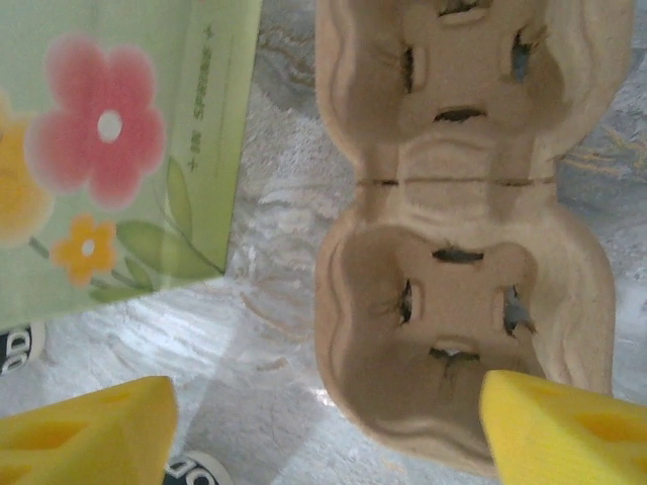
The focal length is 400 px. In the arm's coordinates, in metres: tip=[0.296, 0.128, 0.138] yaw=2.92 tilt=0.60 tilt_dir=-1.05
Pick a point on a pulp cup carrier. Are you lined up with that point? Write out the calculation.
Pulp cup carrier: at (455, 283)
Spot straight below the gripper: (421, 312)
Offset right in the picture ~ 0.016 m
Offset up in the picture ~ 0.015 m
Picture right, in the arm's axes = (cos(yaw), sin(yaw)) = (cos(2.92), sin(2.92)) = (-0.976, 0.220)
Picture up, in the arm's axes = (-sin(yaw), cos(yaw)) = (-0.220, -0.976)
Move = offset right * picture right + offset up * picture up = 0.016 * (-0.976, 0.220) + 0.015 * (-0.220, -0.976) = (-0.019, -0.011) m
Goal = tip + move = (0.296, 0.128) + (-0.019, -0.011) = (0.277, 0.117) m
Distance to move = sqrt((-0.019)**2 + (-0.011)**2) = 0.022 m
Lined up (within 0.02 m)? 0.022 >= 0.02, so no
